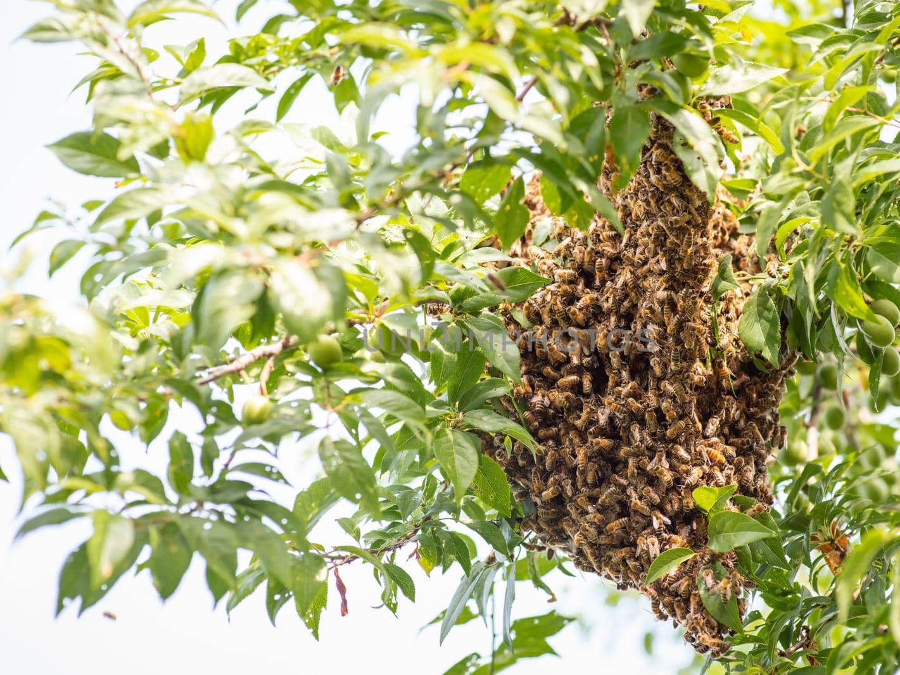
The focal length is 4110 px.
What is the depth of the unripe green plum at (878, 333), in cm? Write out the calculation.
Endpoints: (869, 318), (889, 345)
True size ≈ 2.8 cm
Size in pixels = √((889 - 869)² + (345 - 318)²) = 34 px
Distance from the camera = focal length · true size / size in pixels = 4110 · 2.8 / 34 = 338.5 cm
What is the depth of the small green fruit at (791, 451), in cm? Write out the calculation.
Endpoints: (780, 452), (807, 452)
True size ≈ 2.5 cm
Size in pixels = 807 - 780 = 27 px
Distance from the camera = focal length · true size / size in pixels = 4110 · 2.5 / 27 = 380.6 cm
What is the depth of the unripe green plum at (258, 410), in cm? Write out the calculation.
Endpoints: (241, 409), (272, 409)
True size ≈ 2.3 cm
Size in pixels = 272 - 241 = 31 px
Distance from the camera = focal length · true size / size in pixels = 4110 · 2.3 / 31 = 304.9 cm
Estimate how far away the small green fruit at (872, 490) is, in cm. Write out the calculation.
Endpoints: (854, 489), (889, 489)
True size ≈ 3.1 cm
Size in pixels = 889 - 854 = 35 px
Distance from the camera = focal length · true size / size in pixels = 4110 · 3.1 / 35 = 364.0 cm
